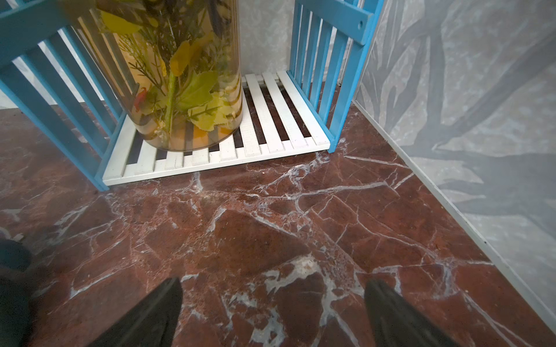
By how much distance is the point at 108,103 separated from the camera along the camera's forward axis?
260mm

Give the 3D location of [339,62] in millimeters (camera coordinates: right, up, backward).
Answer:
(80, 124, -229)

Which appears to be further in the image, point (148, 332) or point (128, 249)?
point (128, 249)

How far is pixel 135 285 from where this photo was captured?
0.167 metres

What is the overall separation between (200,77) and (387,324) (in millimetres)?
220

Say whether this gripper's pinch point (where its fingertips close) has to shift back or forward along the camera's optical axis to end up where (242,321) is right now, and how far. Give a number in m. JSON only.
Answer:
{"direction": "forward", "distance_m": 0.058}

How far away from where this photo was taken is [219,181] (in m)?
0.239

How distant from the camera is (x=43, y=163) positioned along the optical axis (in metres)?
0.252

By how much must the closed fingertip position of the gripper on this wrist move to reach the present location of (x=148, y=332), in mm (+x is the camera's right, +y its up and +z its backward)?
(-46, -4, 23)

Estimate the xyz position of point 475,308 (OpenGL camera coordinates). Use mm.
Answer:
(171, -104, -162)

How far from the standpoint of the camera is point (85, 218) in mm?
205

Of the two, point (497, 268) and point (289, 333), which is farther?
point (497, 268)

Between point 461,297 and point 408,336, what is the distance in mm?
161

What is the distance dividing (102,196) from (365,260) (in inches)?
11.34

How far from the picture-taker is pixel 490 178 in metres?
0.235

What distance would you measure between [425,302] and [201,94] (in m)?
0.275

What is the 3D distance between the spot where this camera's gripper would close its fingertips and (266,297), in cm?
8.3

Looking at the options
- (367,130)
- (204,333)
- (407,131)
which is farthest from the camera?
(407,131)

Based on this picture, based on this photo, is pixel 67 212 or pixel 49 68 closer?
pixel 49 68

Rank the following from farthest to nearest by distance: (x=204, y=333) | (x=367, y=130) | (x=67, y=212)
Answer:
(x=367, y=130) → (x=67, y=212) → (x=204, y=333)

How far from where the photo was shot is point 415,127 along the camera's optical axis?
322 mm

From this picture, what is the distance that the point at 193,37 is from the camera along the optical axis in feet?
0.550

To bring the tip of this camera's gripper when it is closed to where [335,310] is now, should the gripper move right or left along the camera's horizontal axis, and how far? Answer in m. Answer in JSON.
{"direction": "right", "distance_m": 0.052}

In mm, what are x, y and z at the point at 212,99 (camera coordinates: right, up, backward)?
(-65, 78, -215)

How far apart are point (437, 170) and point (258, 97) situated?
0.298 metres

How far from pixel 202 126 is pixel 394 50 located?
35.3 centimetres

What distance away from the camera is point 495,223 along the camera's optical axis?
0.232 m
